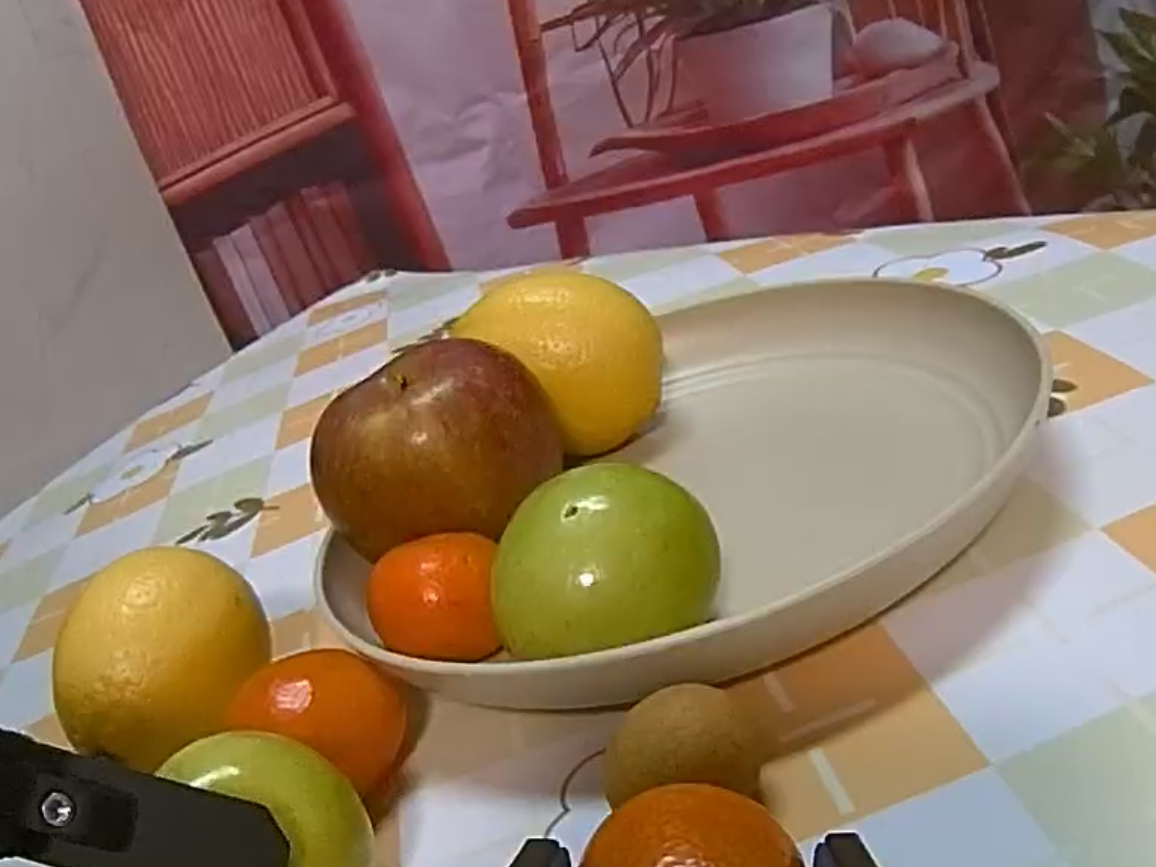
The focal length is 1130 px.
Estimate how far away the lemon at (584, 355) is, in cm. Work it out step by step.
Real span ≈ 6.0 cm
Endpoints: (509, 278), (647, 420)
Span in the image = √((647 - 509)² + (420 - 278)²) = 198 px
Distance = focal length × real span / span in the image = 1130 × 6.0 / 198 = 34.2 cm
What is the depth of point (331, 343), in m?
0.606
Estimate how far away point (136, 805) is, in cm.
16.0
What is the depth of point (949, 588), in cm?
24.3
